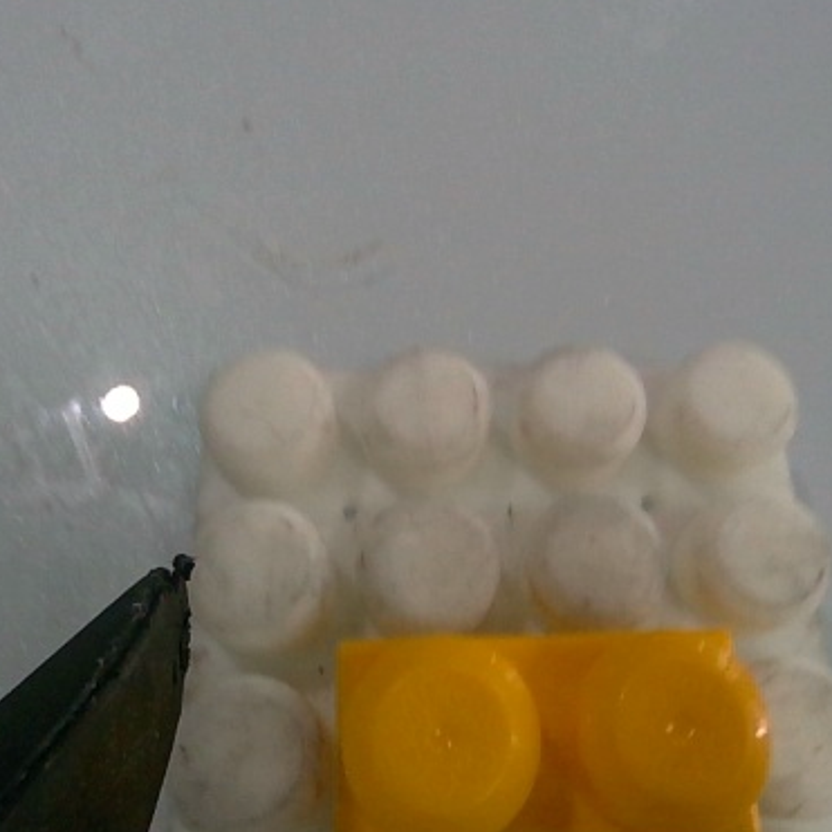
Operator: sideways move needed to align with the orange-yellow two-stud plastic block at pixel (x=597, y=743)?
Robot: right by 1.1 cm
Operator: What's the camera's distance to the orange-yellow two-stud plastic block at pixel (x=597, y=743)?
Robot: 12.2 cm
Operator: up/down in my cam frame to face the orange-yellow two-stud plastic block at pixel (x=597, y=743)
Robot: down
